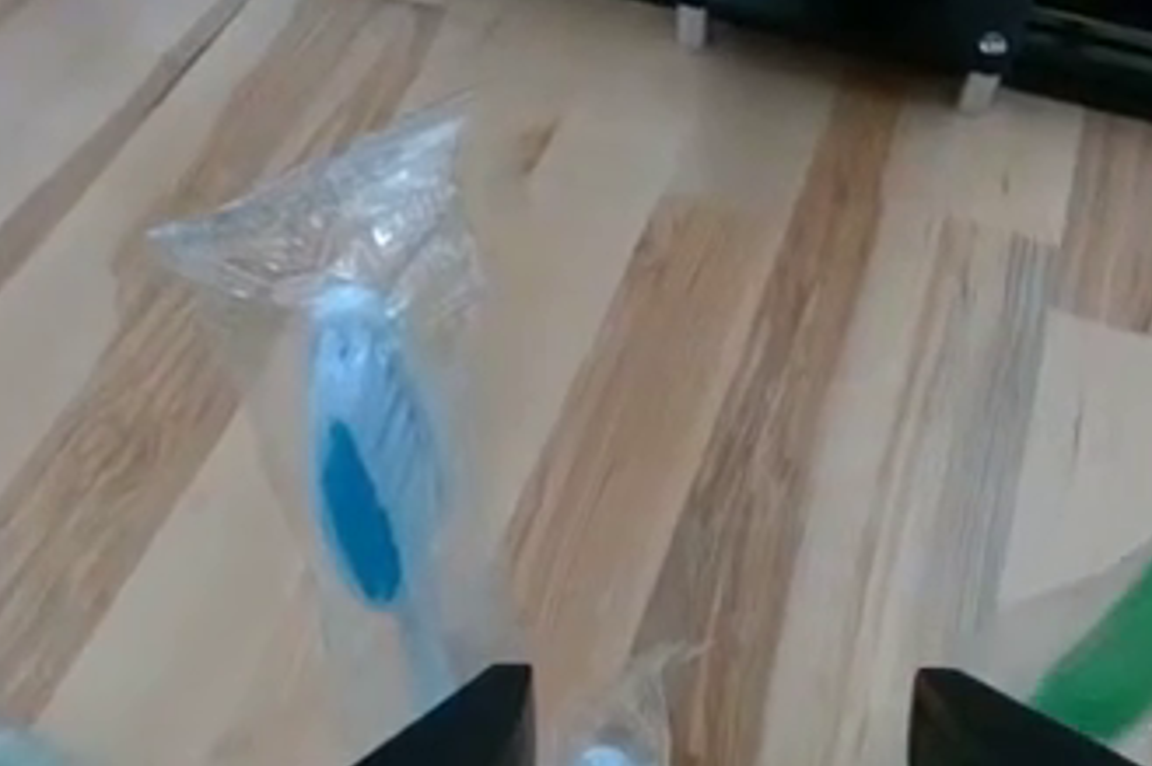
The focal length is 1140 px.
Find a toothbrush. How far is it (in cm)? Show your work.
Position in the image: (379, 459)
Endpoints: (317, 498), (443, 491)
Span in pixels = √((443 − 317)² + (498 − 491)²) = 126 px
Actual span ≈ 1.1 cm
Depth = focal length × actual span ÷ span in pixels = 1140 × 1.1 ÷ 126 = 10.0 cm
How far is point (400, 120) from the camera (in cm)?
39.6
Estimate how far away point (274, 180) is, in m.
0.378
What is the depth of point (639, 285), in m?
0.360
